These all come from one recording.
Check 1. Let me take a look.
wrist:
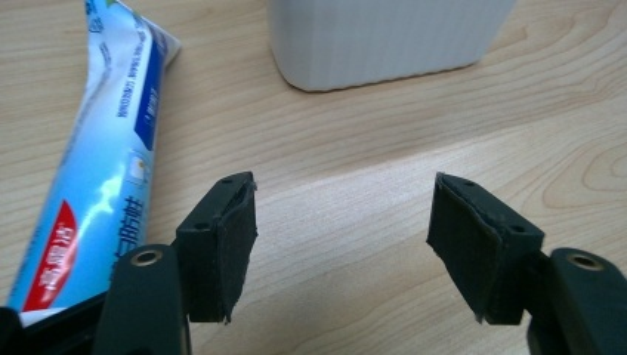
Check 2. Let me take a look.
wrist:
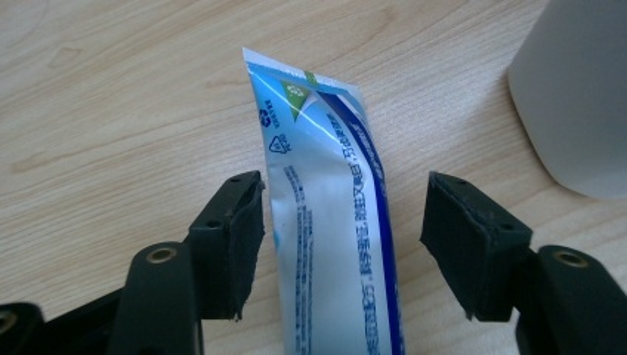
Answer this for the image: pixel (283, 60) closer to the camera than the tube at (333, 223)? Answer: nope
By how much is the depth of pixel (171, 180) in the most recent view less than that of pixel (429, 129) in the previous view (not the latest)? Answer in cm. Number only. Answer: 3.4
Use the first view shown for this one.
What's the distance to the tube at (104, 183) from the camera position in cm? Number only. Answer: 11.6
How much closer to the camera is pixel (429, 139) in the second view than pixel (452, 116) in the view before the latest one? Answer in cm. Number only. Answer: 5.8
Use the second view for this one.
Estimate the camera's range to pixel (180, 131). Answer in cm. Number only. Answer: 16.0
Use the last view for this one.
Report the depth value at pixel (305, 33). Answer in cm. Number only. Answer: 16.0
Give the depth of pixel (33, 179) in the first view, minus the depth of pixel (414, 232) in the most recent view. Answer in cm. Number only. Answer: 2.5
